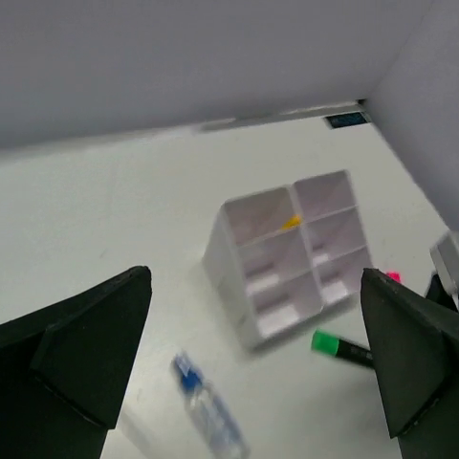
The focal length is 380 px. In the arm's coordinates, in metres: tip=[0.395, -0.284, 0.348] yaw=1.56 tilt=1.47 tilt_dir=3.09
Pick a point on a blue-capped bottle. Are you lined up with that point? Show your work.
Blue-capped bottle: at (211, 418)
Going straight down, the gripper lands at: (165, 403)
Gap right in the image ~ 0.054 m
Gap up in the image ~ -0.012 m
Image right, in the arm's axes = (cos(yaw), sin(yaw)) = (cos(1.56), sin(1.56)) = (0.011, 1.000)
Image up, in the arm's axes = (-sin(yaw), cos(yaw)) = (-1.000, 0.011)
Move = gap right * image right + gap up * image up = 0.054 * (0.011, 1.000) + (-0.012) * (-1.000, 0.011) = (0.013, 0.054) m
New position = tip + move = (0.395, -0.284) + (0.013, 0.054) = (0.408, -0.230) m
Length of the move = sqrt(0.013**2 + 0.054**2) = 0.056 m
Lined up (within 0.02 m)? 0.056 >= 0.02, so no
